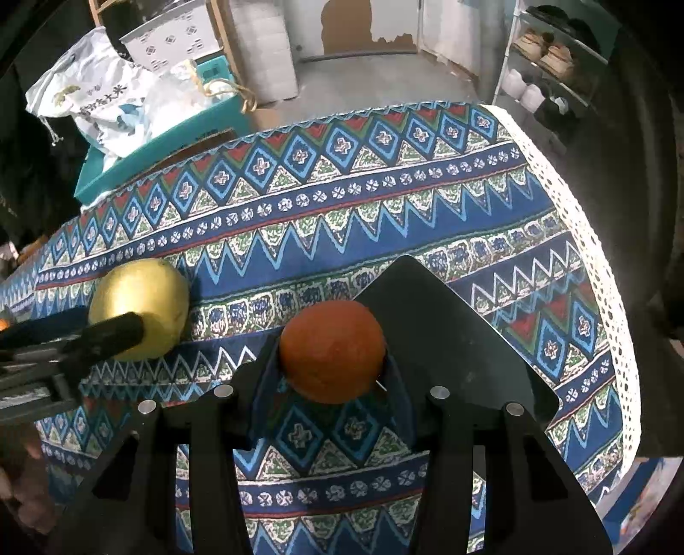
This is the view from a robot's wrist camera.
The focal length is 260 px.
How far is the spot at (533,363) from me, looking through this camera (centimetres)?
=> About 13.1 centimetres
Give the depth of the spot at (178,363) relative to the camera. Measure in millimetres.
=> About 164 millimetres
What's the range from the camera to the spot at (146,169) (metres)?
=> About 0.333 metres
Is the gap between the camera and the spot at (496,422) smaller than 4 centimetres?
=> No
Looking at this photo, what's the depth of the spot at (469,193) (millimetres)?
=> About 186 millimetres
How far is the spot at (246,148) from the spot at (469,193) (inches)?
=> About 7.7 inches
